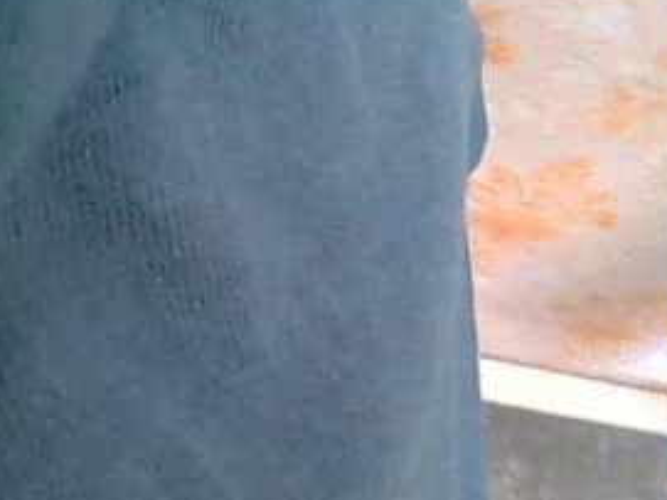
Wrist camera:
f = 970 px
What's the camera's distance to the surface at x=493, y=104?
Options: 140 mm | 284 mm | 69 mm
284 mm
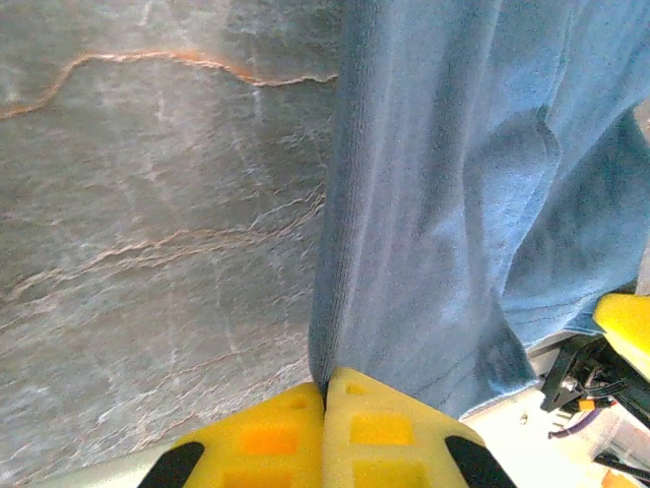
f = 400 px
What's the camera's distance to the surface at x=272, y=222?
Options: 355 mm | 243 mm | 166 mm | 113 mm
113 mm
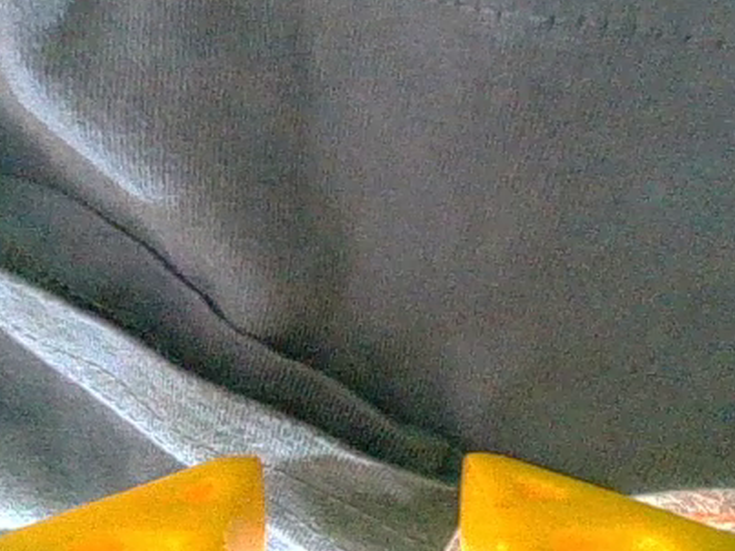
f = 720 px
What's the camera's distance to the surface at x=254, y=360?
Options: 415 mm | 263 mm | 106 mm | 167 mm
106 mm
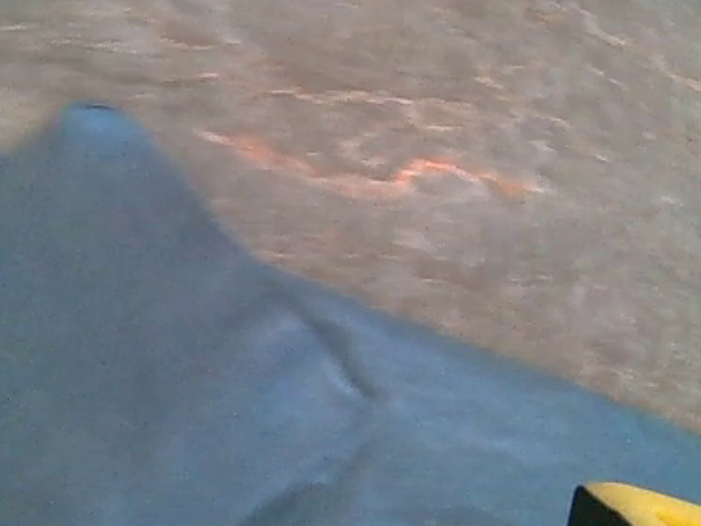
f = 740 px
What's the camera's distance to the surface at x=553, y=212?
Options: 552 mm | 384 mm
384 mm
